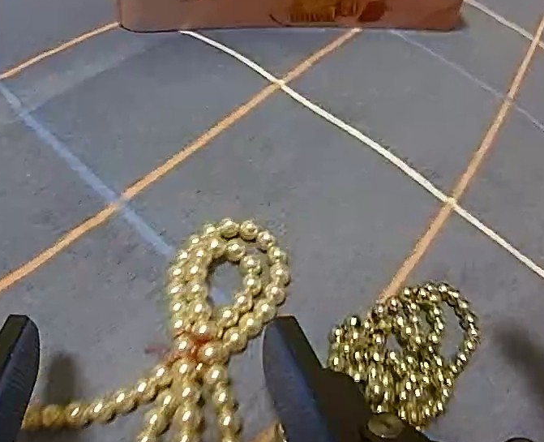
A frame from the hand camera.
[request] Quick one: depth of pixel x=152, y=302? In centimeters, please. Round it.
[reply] approx. 14 centimeters
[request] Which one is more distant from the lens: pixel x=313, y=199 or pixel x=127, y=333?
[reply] pixel x=313, y=199
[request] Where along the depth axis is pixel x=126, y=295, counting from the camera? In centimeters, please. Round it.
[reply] approx. 14 centimeters
